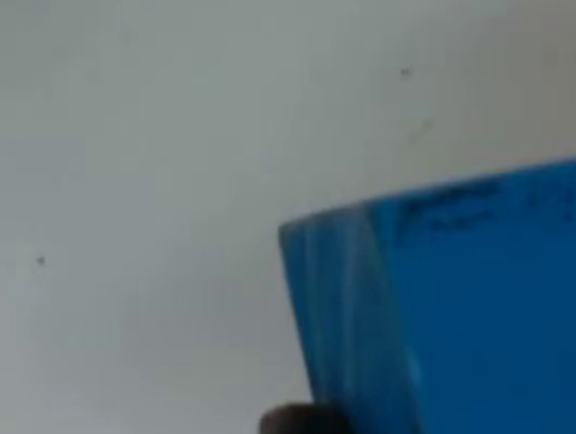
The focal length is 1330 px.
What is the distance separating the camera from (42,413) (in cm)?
29.5

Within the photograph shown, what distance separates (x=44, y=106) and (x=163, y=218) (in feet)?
0.121

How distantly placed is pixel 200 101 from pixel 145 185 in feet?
0.075

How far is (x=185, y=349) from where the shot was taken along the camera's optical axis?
29.9cm

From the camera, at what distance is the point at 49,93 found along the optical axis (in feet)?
0.973

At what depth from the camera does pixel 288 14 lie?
303 millimetres

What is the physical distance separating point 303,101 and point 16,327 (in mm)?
82

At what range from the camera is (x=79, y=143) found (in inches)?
11.70

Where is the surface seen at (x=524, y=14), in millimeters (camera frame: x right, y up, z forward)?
(54, 46, 310)

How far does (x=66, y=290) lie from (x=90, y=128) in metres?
0.037

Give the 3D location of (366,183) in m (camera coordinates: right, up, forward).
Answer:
(0.018, 0.008, 0.305)

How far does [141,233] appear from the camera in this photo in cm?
29.8

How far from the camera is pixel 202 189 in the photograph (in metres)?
0.300

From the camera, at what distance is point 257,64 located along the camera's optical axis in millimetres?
302

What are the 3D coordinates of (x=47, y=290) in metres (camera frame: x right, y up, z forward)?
(-0.054, -0.017, 0.295)

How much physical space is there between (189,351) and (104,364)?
0.019 m

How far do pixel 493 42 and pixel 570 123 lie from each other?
25 millimetres

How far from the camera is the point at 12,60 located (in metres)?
0.296
